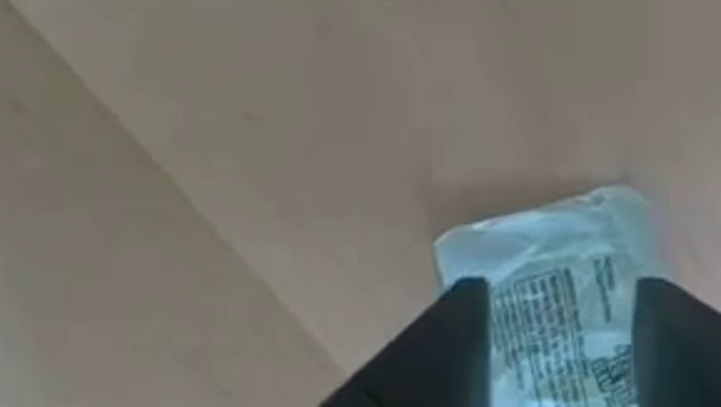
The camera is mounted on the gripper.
<question>Report the depth value at point (497, 353).
A. 9.2 centimetres
B. 13.3 centimetres</question>
<answer>B</answer>
<question>Give the depth of point (392, 36) relative to the camera.
A. 5.8 centimetres
B. 11.1 centimetres
C. 3.1 centimetres</question>
<answer>B</answer>
<question>Depth to point (647, 163), please.
A. 23.1 centimetres
B. 11.8 centimetres</question>
<answer>B</answer>
<question>For my depth test, please say which of point (572, 18) and point (56, 310) is the farther object.
A. point (56, 310)
B. point (572, 18)</question>
<answer>A</answer>
<question>What depth would a depth sensor at the camera report for point (230, 218)?
A. 6.3 centimetres
B. 24.5 centimetres
C. 48.3 centimetres
D. 12.4 centimetres</question>
<answer>D</answer>
<question>the depth at point (168, 220)?
A. 25.6 centimetres
B. 17.9 centimetres
C. 12.4 centimetres
D. 36.8 centimetres</question>
<answer>C</answer>
